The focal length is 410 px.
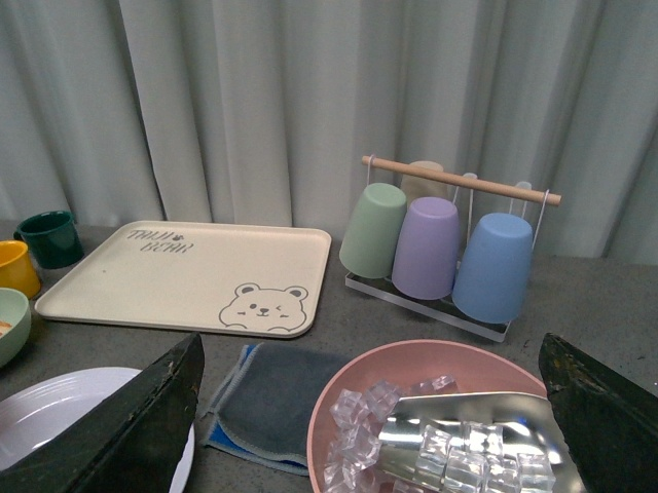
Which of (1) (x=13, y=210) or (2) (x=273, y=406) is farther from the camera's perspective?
(1) (x=13, y=210)

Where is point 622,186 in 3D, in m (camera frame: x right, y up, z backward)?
(0.448, 0.100, -0.621)

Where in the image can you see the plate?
(83,412)

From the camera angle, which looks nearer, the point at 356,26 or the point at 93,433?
the point at 93,433

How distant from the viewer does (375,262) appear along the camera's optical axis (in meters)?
0.514

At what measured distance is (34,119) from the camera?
0.670 meters

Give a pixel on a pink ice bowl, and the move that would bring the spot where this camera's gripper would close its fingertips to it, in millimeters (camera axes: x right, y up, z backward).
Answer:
(422, 359), offset (74, -73, -261)

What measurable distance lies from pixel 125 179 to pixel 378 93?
45.1 cm

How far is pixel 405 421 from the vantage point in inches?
12.15

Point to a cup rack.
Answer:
(439, 309)

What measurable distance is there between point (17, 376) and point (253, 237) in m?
0.377

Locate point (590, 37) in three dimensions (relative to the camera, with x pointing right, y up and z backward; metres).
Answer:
(0.357, 0.294, -0.555)

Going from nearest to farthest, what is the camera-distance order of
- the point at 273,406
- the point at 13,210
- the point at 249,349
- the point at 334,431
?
the point at 334,431 < the point at 273,406 < the point at 249,349 < the point at 13,210

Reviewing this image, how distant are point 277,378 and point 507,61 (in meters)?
0.536

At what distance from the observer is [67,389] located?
0.412 metres

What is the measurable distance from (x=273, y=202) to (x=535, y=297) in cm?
43.4

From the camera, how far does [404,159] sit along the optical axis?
666 millimetres

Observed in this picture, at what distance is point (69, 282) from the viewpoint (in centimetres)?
60.2

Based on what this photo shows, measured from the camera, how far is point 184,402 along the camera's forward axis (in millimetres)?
88

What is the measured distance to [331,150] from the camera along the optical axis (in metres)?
0.640
